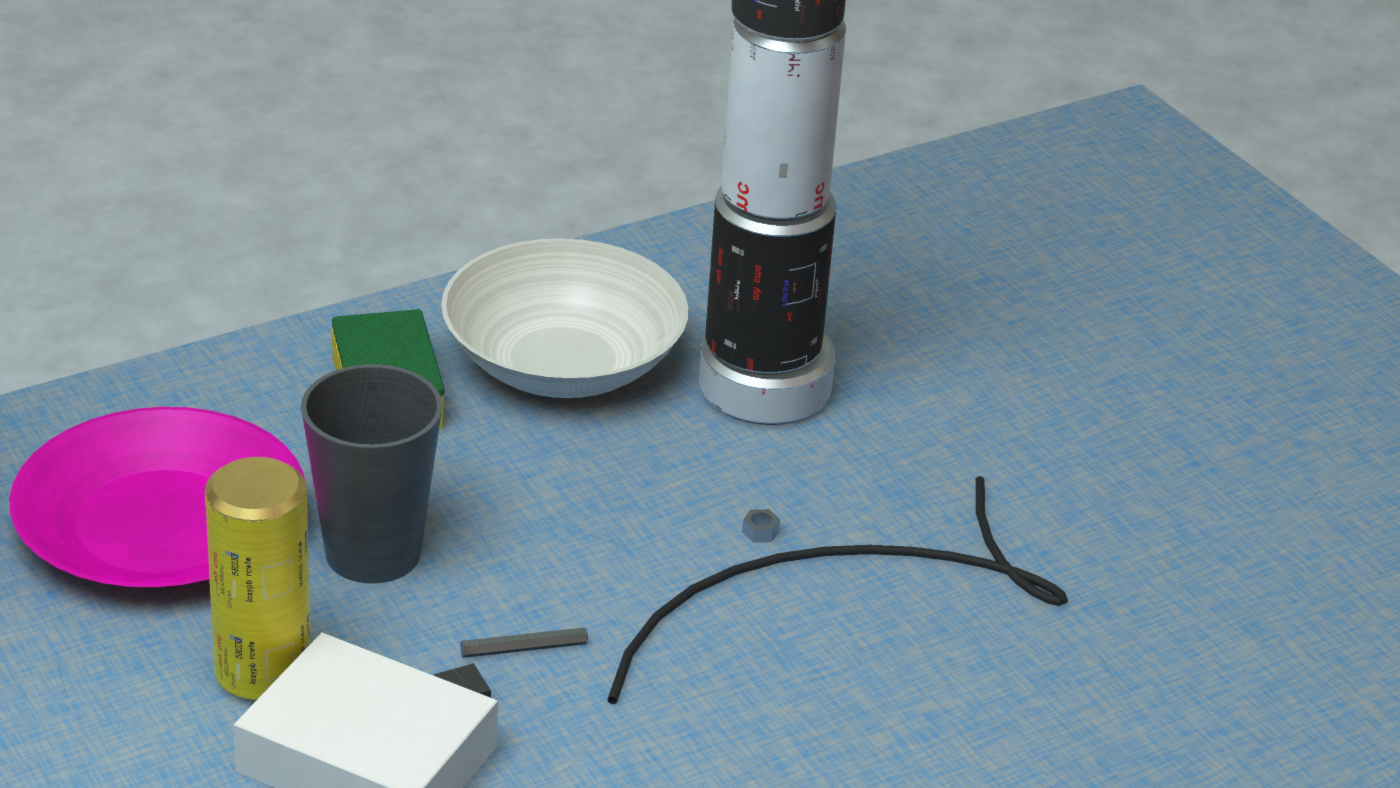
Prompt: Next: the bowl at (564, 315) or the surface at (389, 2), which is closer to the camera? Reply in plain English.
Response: That would be the bowl at (564, 315).

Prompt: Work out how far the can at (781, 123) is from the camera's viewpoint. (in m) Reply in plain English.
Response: The depth is 1.72m.

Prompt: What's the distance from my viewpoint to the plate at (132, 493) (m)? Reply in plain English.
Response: I'd estimate 1.74m.

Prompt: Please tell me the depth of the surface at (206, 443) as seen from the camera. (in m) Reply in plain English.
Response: Approximately 1.77m.

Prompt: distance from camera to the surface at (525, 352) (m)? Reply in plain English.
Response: Maybe 1.88m.

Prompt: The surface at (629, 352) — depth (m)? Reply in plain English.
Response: The surface at (629, 352) sits about 1.89m away.

